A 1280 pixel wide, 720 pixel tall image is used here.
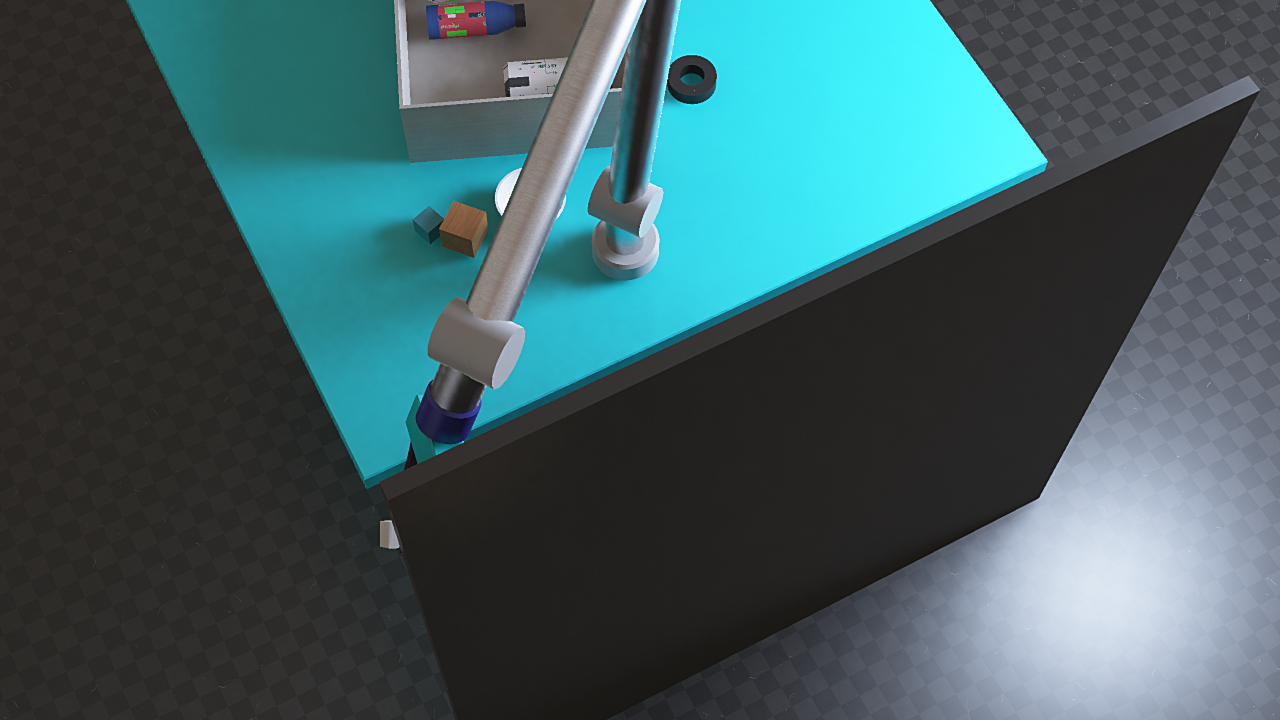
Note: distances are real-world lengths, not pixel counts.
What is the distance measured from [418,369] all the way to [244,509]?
2.500 feet

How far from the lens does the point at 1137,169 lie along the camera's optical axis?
6.035 feet

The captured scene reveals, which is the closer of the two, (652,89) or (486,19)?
(652,89)

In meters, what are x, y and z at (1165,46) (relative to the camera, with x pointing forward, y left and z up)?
(3.183, -0.922, 0.550)

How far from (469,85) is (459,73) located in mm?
23

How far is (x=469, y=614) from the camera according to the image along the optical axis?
1.978 meters

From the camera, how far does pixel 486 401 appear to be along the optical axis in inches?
83.75

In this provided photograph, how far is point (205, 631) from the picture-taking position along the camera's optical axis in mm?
2701

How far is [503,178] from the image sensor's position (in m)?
2.227

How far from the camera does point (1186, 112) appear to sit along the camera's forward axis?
1810mm

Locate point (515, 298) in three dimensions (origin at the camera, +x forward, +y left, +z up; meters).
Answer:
(1.652, 0.113, 0.056)

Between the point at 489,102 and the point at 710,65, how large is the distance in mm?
315

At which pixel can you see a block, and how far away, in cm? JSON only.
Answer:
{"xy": [428, 224], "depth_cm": 220.1}

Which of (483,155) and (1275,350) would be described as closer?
(483,155)

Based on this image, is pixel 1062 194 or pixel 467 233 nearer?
pixel 1062 194

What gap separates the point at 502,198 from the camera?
7.314 ft

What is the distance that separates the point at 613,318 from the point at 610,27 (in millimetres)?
559

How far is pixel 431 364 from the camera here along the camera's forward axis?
2.148 m
